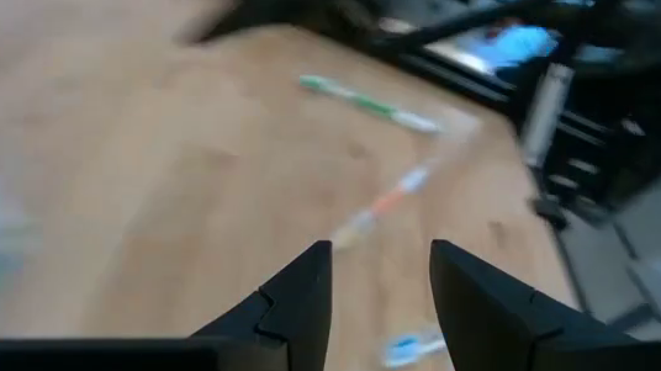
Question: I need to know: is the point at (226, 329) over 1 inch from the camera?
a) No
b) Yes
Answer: b

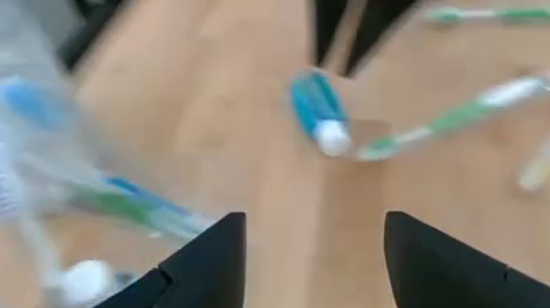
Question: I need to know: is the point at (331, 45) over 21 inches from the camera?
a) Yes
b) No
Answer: b

